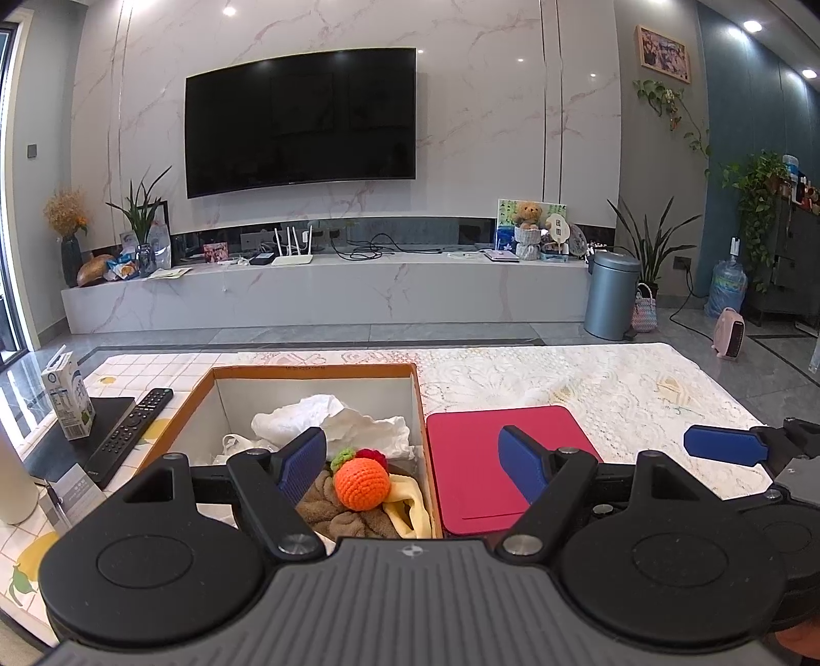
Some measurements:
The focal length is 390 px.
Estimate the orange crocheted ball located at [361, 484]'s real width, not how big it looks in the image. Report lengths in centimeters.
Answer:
About 4.2 centimeters across.
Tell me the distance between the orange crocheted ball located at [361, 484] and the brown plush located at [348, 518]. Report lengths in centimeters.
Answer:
approx 3.1 centimeters
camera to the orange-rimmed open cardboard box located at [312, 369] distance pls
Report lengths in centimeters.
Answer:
Estimated at 35.8 centimeters.
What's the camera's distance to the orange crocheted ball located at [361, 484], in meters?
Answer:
Depth: 0.260 meters.
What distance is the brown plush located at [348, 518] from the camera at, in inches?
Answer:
It's roughly 10.3 inches from the lens.
